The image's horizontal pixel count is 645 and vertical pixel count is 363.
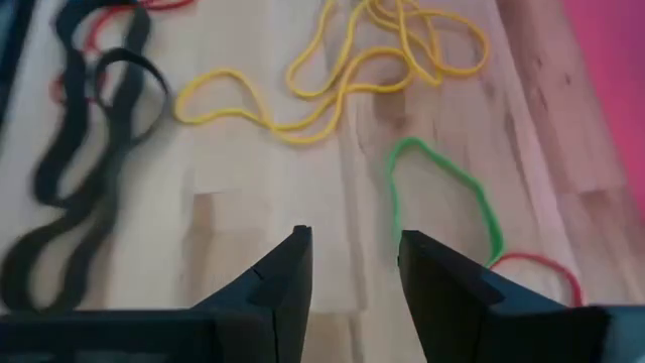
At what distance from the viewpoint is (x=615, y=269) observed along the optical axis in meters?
0.130

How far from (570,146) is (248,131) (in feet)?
0.518

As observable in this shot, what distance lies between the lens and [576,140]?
148 millimetres

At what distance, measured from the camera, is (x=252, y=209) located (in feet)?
0.539

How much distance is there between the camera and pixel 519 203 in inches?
5.68

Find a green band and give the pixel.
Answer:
[449,197]

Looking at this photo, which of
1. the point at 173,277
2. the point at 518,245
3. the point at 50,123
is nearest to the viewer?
the point at 518,245

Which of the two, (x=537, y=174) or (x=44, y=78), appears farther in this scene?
(x=44, y=78)

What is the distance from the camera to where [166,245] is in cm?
16.6

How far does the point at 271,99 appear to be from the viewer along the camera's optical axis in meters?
0.183

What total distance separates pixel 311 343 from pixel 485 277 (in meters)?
0.095

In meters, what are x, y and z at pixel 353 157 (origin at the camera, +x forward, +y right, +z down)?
(0.164, 0.012, -0.012)

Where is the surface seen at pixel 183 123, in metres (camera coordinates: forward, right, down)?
(0.188, -0.084, -0.034)

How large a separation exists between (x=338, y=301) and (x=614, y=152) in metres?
0.139

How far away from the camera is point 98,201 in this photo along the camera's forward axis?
17.9 cm

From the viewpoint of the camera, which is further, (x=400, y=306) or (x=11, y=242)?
(x=11, y=242)

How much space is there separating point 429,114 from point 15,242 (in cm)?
22.8

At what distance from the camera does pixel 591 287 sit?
0.130 m
